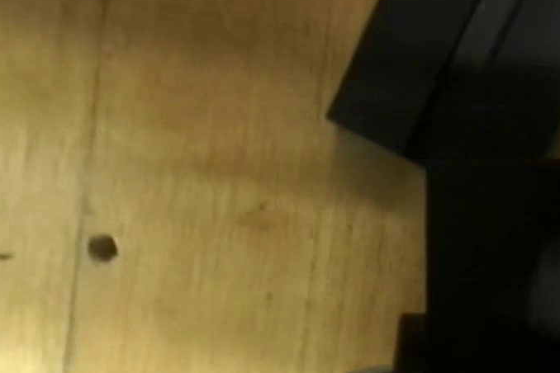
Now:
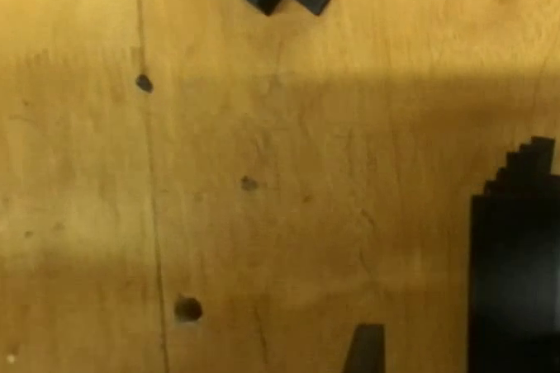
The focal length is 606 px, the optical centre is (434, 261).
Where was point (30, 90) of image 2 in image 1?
out of view
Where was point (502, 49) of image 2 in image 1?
out of view
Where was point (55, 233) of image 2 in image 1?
out of view
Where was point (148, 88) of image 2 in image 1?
out of view
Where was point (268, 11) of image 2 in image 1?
out of view
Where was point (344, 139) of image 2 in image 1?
out of view
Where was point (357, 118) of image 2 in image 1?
out of view
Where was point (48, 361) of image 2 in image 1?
out of view
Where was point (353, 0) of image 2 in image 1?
out of view
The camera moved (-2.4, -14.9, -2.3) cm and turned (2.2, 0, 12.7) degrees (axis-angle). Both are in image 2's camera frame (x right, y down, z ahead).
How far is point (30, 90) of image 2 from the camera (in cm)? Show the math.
Match in image 1: out of view, so can't triangulate
Estimated depth ≈ 20.4 cm
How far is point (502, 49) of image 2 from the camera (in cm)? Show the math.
Match in image 1: out of view, so can't triangulate
Estimated depth ≈ 20.2 cm
